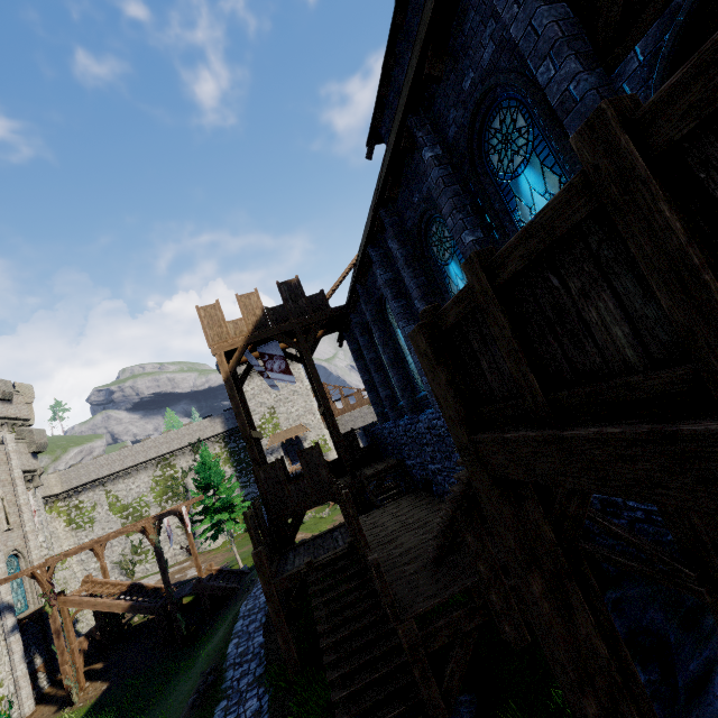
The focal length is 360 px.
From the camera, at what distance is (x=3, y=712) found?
19844 mm

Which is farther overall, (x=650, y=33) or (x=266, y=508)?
(x=266, y=508)

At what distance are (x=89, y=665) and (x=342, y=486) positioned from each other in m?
28.5

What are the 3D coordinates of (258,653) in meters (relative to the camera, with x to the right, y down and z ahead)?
(-3.59, 10.54, 12.85)

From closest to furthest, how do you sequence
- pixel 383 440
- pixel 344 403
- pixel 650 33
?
pixel 650 33 < pixel 383 440 < pixel 344 403

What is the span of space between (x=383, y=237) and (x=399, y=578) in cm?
961

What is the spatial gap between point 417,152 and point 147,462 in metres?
53.5

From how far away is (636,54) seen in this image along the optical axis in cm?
370

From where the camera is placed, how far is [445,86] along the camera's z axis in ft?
21.7

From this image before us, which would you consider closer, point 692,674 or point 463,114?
point 692,674

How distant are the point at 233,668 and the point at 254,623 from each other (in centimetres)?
209

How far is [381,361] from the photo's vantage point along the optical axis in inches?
666

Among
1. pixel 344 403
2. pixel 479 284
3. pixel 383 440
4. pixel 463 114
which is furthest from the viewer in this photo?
pixel 344 403

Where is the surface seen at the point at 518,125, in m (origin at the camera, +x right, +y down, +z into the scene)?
(2.46, -3.59, 5.52)

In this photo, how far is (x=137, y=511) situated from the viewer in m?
47.1

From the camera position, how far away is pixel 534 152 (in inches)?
213

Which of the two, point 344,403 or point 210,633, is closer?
point 210,633

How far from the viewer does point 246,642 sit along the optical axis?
13.8 m

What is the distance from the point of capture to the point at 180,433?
162ft

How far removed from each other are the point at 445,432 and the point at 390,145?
843cm

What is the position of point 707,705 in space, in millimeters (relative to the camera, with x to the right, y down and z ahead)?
(3298, 3276, 3398)

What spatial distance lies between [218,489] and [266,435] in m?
15.4

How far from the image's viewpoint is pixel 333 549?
11.9 meters
